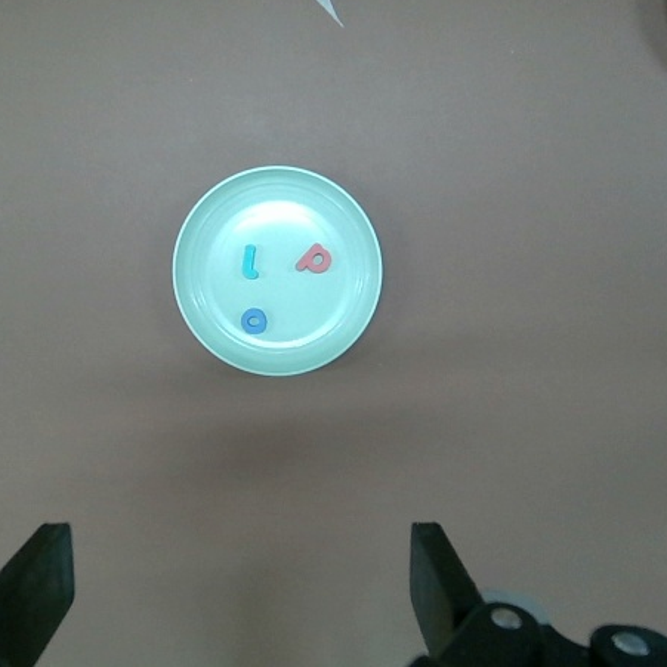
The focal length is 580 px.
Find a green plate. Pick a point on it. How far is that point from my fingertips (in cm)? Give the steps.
Where the fingertips would meet: pixel (243, 535), depth ≈ 16.4 cm
Green plate: pixel (277, 253), depth ≈ 55.7 cm
Ahead = object depth - fingertip depth = 55.7 - 16.4 = 39.3 cm
Right of the fingertips ≈ 0.8 cm
Down from the fingertips ≈ -12.5 cm
Straight-line distance = √(ahead² + right² + down²) = √(39.3² + 0.8² + (-12.5)²) = 41.2 cm
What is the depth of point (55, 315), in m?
0.577
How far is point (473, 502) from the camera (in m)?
0.596
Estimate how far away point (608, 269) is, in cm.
55.9
